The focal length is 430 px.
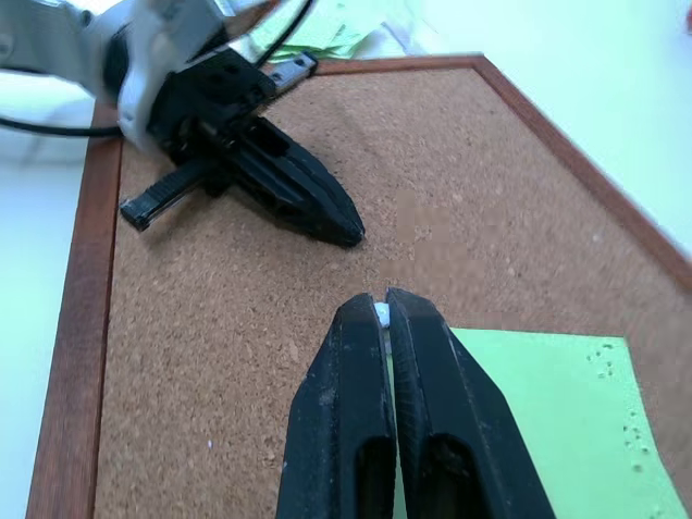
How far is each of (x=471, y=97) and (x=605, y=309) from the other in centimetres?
18.6

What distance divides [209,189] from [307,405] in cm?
17.5

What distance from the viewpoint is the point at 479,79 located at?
1.099 feet

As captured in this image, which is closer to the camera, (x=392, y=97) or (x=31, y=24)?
(x=31, y=24)

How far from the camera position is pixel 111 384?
0.153m

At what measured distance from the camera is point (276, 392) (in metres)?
0.158

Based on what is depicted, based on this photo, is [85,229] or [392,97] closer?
[85,229]

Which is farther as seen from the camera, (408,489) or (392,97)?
(392,97)

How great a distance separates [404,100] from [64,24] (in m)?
0.202

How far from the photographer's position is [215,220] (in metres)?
0.211

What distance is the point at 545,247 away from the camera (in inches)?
8.72

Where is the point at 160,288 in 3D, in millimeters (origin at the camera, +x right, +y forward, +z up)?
(-79, 182, -13)

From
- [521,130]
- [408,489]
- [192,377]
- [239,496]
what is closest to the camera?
[408,489]

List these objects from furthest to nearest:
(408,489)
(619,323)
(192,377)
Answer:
(619,323)
(192,377)
(408,489)

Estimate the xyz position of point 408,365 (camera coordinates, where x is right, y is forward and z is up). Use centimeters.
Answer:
(1.1, 7.3, -1.8)

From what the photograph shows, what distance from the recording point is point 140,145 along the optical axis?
0.645ft

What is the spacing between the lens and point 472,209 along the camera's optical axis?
235 millimetres

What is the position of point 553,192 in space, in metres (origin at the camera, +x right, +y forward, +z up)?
(0.121, 0.252, 0.039)

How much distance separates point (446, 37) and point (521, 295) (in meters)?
0.284

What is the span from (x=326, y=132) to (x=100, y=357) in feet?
0.588

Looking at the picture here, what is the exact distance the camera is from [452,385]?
0.220 feet

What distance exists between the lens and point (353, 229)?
200 mm

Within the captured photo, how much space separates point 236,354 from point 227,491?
4.8 cm
